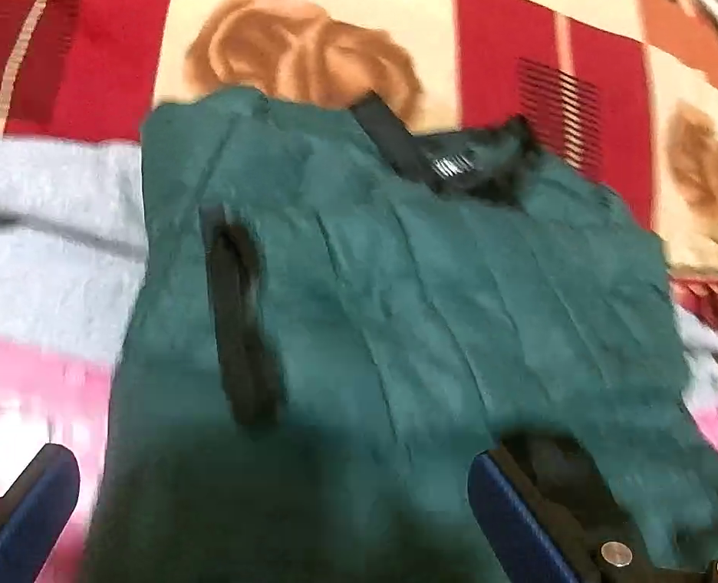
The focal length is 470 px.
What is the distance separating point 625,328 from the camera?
31.1 centimetres

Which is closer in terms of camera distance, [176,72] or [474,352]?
[474,352]

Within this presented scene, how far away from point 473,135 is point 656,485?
31.5 centimetres

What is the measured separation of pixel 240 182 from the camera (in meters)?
0.26

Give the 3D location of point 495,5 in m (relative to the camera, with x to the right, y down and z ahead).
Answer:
(0.154, -0.294, 0.413)

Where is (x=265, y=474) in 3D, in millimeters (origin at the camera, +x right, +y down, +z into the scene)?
(-36, 73, 176)

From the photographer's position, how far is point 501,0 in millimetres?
414

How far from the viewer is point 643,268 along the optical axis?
1.223 ft

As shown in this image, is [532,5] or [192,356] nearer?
[192,356]

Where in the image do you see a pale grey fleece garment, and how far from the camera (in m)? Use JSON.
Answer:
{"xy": [25, 238], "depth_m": 0.262}

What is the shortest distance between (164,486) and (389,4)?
428 mm

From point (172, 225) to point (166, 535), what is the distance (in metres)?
0.16

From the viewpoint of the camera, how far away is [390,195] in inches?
10.86

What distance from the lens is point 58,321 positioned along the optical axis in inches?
8.93

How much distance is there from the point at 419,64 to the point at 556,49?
0.17 meters

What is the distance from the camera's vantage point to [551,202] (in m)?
0.40

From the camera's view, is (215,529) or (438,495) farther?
(438,495)

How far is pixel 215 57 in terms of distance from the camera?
1.182 ft
